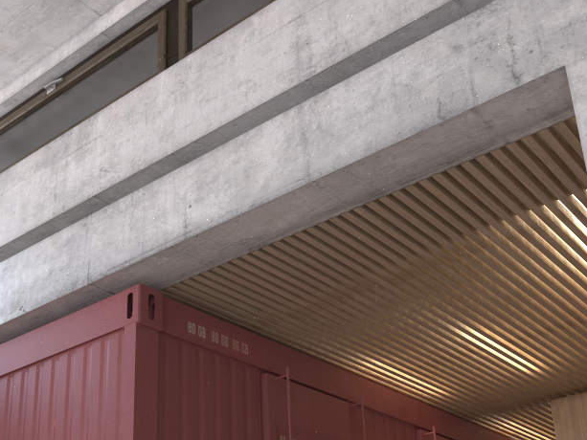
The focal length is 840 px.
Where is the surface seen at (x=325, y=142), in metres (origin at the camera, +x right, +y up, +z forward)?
(0.14, 0.34, 3.85)

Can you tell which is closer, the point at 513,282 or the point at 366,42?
the point at 366,42

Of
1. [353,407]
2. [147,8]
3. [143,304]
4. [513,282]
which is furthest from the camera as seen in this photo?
[353,407]

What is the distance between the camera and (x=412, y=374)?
621 cm

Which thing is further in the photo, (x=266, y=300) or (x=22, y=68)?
(x=22, y=68)

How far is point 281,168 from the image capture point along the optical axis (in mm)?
3972

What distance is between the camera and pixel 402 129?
359 centimetres

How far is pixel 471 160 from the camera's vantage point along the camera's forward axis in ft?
12.4

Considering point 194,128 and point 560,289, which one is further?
point 560,289

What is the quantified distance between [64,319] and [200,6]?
197 centimetres

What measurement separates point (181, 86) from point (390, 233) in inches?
56.0

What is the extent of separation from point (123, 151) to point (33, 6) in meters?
1.28

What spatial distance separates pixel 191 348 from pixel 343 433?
143cm

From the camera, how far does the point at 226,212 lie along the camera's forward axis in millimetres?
4100

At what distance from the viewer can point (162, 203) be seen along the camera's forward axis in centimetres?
445

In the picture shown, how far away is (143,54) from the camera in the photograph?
527 cm

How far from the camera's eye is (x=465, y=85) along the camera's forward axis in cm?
346

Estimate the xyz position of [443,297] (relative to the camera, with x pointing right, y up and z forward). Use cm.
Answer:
(90, -46, 500)

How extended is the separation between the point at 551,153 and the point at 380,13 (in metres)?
0.99

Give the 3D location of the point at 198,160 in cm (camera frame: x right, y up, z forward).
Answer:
(-48, 30, 439)

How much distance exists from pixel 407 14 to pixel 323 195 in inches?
33.9

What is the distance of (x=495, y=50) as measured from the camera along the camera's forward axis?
11.3 ft

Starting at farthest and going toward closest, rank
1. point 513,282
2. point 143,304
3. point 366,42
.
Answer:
1. point 513,282
2. point 143,304
3. point 366,42
